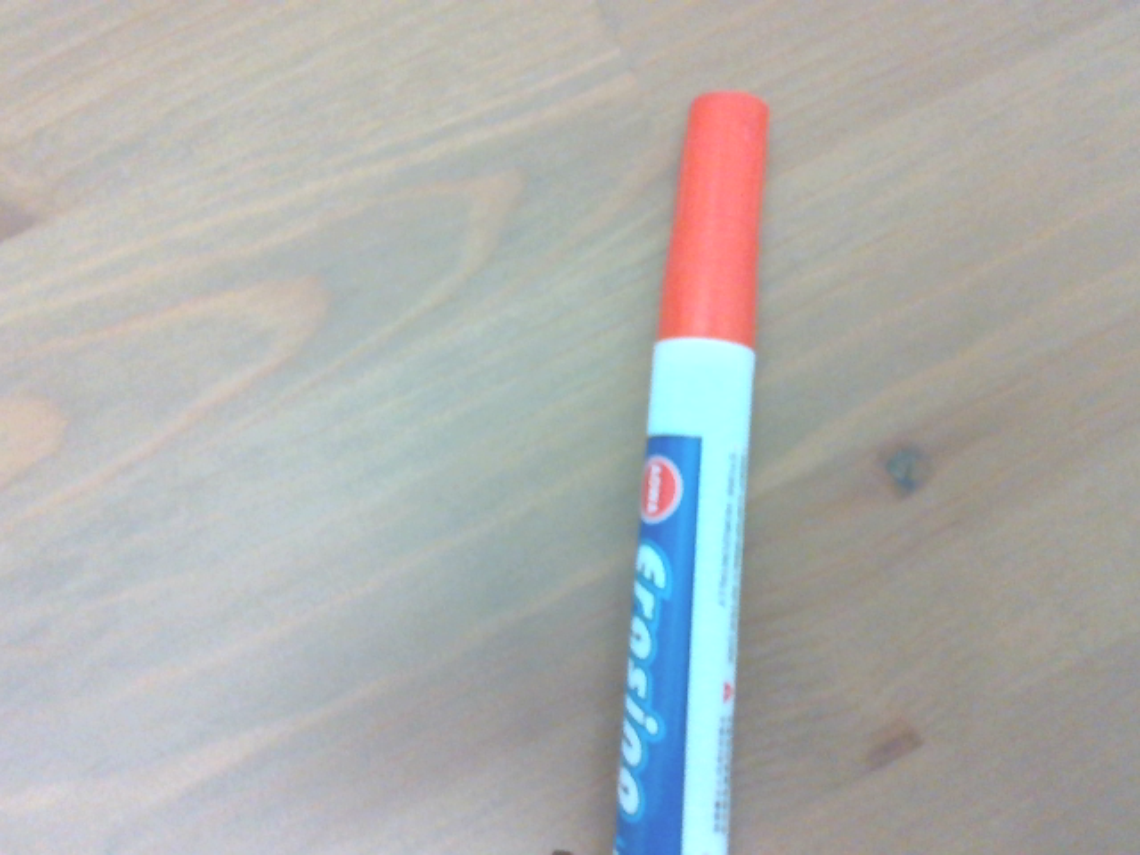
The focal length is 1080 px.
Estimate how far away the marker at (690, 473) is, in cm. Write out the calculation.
Actual size ≈ 1.5 cm
Edge pixels: (644, 471), (745, 477)
Apparent size = √((745 − 644)² + (477 − 471)²) = 101 px
Distance = focal length × actual size / apparent size = 1080 × 1.5 / 101 = 16.0 cm
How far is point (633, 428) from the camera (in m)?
0.17
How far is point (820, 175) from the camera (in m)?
0.18
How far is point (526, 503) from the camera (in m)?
0.17
